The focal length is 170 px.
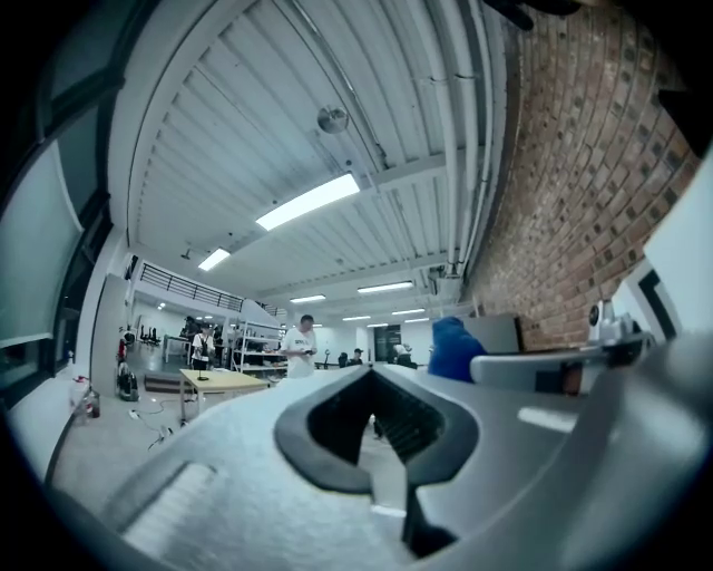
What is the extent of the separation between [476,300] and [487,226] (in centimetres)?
130.7

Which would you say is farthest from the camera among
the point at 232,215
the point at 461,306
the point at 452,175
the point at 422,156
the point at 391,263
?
the point at 391,263

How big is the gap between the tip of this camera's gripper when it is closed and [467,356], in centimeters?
9.3

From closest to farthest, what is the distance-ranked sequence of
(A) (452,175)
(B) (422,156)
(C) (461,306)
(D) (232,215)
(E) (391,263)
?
1. (A) (452,175)
2. (B) (422,156)
3. (D) (232,215)
4. (C) (461,306)
5. (E) (391,263)

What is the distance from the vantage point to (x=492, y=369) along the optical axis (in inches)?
3.77

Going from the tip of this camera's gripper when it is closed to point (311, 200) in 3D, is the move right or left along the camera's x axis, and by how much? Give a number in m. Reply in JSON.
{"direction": "left", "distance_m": 0.463}

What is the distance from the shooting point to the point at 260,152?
113.7 cm

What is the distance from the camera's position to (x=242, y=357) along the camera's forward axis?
135.04 inches

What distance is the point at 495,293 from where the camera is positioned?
1.725m

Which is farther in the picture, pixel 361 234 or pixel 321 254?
pixel 321 254

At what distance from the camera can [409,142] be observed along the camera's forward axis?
3.807ft

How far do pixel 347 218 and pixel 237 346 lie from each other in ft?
14.634

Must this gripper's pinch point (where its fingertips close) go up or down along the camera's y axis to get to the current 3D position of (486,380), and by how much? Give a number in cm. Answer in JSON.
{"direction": "down", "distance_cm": 2.1}

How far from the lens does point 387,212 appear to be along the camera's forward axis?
198.3 cm

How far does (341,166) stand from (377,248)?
4.959 feet

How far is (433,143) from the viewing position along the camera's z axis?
1146 millimetres

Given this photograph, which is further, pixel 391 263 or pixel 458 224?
pixel 391 263

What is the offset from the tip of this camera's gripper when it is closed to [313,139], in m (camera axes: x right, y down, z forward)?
(-0.424, -1.247, 1.006)

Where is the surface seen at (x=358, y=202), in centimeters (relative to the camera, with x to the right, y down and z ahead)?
(-5.9, -93.1, 182.8)

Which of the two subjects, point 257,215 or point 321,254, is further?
point 321,254

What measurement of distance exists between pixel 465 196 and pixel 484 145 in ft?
2.114

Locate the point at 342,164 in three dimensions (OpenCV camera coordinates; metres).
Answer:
(-0.194, -1.105, 1.367)

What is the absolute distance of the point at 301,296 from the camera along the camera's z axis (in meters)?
4.339

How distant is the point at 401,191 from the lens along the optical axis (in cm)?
167.5

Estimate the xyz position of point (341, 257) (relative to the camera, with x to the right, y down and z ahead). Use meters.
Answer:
(-0.395, -0.461, 2.985)

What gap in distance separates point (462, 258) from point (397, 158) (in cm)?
167.9

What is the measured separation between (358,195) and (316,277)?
262.5cm
